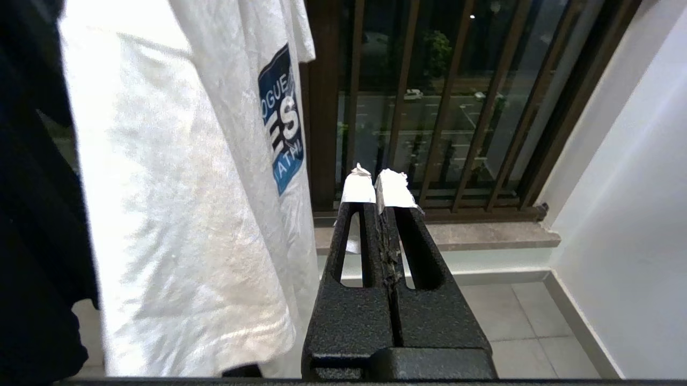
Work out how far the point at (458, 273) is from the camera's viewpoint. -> Around 1.205 m.
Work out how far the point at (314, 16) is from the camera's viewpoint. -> Around 0.741 m.
